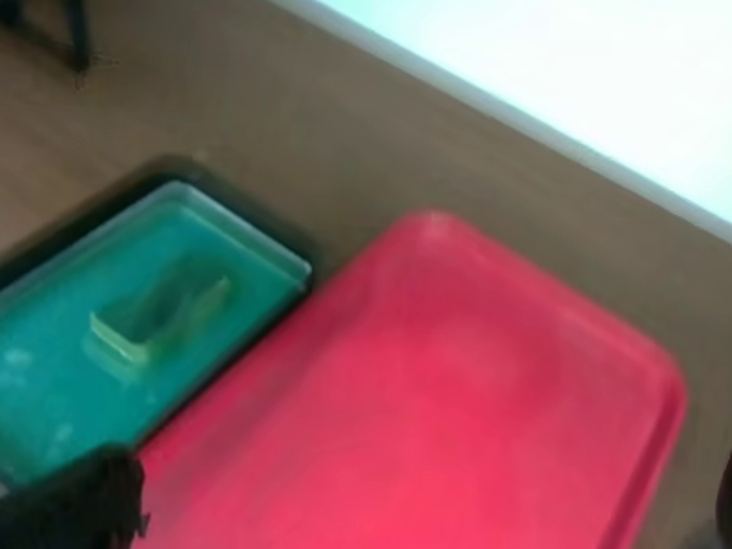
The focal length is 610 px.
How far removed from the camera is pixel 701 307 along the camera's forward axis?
23.12 inches

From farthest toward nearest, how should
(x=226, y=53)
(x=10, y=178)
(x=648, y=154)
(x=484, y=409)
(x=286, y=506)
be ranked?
(x=226, y=53), (x=648, y=154), (x=10, y=178), (x=484, y=409), (x=286, y=506)

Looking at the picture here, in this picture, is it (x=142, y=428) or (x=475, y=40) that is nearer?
(x=142, y=428)

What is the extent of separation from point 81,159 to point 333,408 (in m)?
0.363

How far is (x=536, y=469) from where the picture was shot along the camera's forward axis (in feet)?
1.513

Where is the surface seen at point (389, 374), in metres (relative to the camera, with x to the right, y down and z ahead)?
(0.020, 0.082, 0.503)

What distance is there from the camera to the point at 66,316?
49.9cm

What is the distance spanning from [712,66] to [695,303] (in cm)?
24.3

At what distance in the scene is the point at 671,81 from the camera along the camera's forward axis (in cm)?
61.0

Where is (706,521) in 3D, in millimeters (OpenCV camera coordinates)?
(265, 193, 450)

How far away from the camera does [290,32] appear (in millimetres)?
811

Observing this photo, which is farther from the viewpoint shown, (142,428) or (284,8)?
(284,8)

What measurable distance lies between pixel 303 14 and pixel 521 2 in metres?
0.324

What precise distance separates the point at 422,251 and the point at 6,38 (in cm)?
55.0

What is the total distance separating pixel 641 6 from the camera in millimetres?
586

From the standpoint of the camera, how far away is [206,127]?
2.203 feet

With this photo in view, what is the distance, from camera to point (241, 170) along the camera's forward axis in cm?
63.6

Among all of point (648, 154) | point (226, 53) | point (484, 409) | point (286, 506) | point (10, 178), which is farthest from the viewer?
point (226, 53)

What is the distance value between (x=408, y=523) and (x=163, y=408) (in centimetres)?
19.6

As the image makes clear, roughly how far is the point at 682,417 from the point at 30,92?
71.9cm

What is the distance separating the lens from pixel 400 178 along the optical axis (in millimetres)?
658

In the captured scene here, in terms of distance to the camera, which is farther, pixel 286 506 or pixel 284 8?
pixel 284 8

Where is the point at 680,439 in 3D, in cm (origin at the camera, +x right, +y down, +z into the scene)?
(26.7, 14.1, 49.2)
